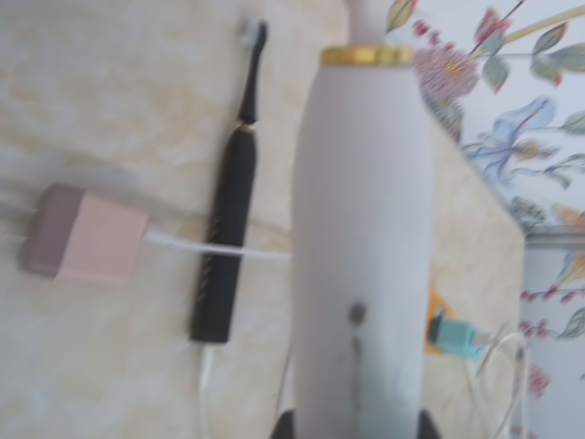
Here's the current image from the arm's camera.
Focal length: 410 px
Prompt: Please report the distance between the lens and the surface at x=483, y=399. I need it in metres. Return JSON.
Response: {"value_m": 0.570}

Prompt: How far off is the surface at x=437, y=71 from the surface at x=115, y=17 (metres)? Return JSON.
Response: {"value_m": 0.363}

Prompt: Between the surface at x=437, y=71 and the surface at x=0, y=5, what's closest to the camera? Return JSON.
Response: {"value": "surface at x=0, y=5"}

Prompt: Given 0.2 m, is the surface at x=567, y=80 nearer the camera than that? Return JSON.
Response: {"value": false}

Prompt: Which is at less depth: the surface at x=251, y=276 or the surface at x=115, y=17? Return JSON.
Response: {"value": "surface at x=115, y=17"}

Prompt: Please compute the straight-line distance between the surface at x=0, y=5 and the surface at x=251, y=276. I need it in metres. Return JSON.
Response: {"value_m": 0.201}

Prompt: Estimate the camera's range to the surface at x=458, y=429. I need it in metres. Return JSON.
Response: {"value_m": 0.522}

